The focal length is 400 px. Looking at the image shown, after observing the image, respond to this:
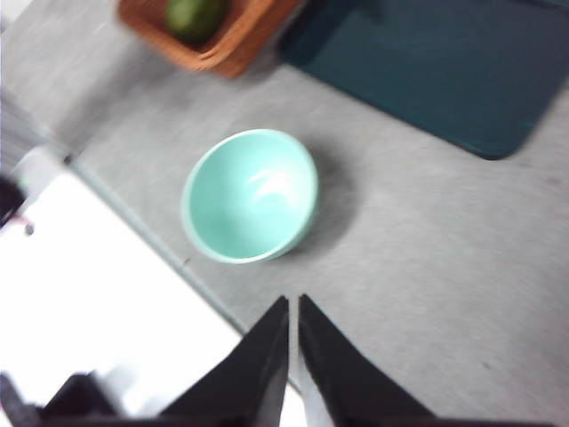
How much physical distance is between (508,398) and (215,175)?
0.290m

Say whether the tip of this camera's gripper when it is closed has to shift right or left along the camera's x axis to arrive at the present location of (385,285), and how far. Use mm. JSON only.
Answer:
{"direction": "right", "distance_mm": 76}

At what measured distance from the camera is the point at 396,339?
314 mm

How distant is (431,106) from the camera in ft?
1.192

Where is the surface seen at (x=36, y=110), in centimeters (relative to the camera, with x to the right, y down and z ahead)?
(-35.6, -14.2, 56.3)

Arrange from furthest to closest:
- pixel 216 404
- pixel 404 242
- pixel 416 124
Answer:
pixel 416 124
pixel 404 242
pixel 216 404

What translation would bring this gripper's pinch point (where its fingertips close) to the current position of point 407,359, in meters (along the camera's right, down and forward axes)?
(0.088, 0.083, 0.184)

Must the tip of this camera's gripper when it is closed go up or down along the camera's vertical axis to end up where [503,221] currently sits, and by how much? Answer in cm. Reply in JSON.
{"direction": "up", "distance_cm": 2.3}

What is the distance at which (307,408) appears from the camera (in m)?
0.108

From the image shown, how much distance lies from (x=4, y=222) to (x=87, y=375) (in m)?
0.247

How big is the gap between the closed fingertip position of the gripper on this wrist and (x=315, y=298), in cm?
22.9

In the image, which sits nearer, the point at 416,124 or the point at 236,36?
the point at 416,124

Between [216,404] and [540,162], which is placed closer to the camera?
[216,404]

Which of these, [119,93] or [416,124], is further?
[119,93]

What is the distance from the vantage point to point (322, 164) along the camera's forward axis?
15.26 inches

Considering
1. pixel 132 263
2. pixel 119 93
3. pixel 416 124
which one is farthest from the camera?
pixel 119 93

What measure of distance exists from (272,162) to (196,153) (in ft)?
0.361

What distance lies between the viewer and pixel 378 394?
7.2 cm

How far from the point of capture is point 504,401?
27.8cm

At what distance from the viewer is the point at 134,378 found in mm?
378

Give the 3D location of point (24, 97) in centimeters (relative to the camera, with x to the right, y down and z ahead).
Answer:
(-38.7, -16.7, 58.3)

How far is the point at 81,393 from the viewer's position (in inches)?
14.89

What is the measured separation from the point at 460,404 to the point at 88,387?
12.89 inches

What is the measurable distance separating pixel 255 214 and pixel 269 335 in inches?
11.60

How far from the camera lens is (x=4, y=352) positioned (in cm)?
44.1

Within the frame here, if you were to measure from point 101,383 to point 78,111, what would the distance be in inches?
13.61

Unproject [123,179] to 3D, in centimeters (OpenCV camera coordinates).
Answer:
(-19.5, -3.8, 46.6)
